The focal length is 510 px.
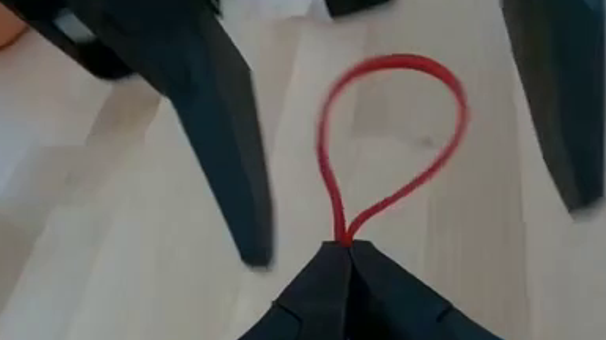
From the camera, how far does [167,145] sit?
0.33 m

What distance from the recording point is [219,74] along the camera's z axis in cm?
11.4

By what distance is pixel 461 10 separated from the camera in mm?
346

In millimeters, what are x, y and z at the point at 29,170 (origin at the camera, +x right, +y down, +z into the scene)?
(-187, 1, 344)

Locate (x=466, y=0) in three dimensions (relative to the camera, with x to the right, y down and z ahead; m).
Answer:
(0.111, -0.115, 0.350)

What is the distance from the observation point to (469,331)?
0.228 ft

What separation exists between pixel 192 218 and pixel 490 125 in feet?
0.58

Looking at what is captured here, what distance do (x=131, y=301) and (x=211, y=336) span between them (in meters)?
0.05

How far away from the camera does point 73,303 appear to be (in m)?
0.28

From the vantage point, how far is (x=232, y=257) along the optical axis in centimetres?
27.2

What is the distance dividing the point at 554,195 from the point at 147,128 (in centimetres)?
25.1

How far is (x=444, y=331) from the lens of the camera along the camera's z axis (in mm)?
70

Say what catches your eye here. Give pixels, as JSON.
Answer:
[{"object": "thin red-orange rubber band", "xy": [394, 145]}]

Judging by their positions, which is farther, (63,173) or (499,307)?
(63,173)

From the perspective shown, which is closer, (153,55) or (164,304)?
(153,55)

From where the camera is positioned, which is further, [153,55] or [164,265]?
[164,265]

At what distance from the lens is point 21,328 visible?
0.27 metres

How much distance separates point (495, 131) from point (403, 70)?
0.237ft
